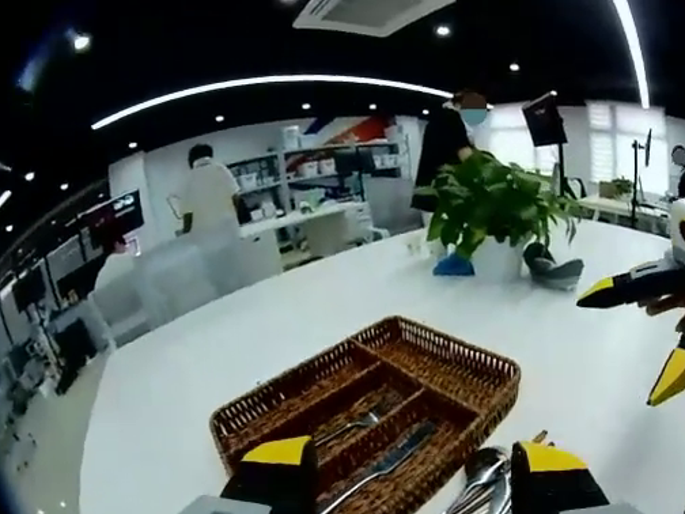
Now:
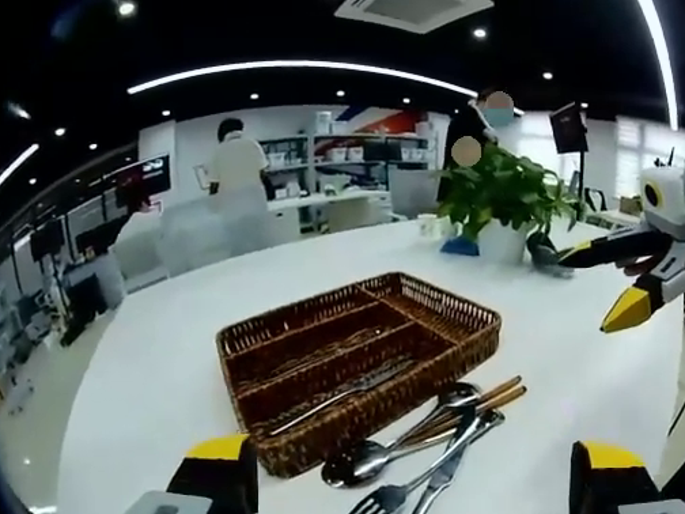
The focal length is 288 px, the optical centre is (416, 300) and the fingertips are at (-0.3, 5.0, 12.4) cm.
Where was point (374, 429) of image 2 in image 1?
out of view
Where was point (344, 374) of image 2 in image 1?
[359, 457]
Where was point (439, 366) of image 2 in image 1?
[464, 442]
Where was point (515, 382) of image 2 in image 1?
[542, 439]
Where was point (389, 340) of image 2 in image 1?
[401, 412]
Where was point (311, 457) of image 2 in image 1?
out of view
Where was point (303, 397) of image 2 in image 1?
[321, 489]
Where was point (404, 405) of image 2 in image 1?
[431, 488]
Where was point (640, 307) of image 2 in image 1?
out of view
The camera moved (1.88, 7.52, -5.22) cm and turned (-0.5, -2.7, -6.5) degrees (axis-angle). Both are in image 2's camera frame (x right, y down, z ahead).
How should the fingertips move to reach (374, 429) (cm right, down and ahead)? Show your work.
Match in image 1: out of view, so can't triangulate
Estimated depth: about 27.8 cm
Right of the camera: about -4.3 cm
Down from the camera: about 13.4 cm
From the fingertips = (right, down, depth) - fingertips = (-4.3, 13.4, 27.8) - (-0.3, 5.0, 12.4) = (-4.0, 8.4, 15.4) cm
Would the fingertips close on that exact spot? no
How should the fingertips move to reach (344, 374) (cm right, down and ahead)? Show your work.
Match in image 1: (359, 457)
Lens distortion: too large to triangulate
Estimated depth: about 33.8 cm
Right of the camera: about -8.8 cm
Down from the camera: about 9.1 cm
From the fingertips = (right, down, depth) - fingertips = (-8.8, 9.1, 33.8) - (-0.3, 5.0, 12.4) = (-8.5, 4.1, 21.4) cm
Would the fingertips close on that exact spot? no
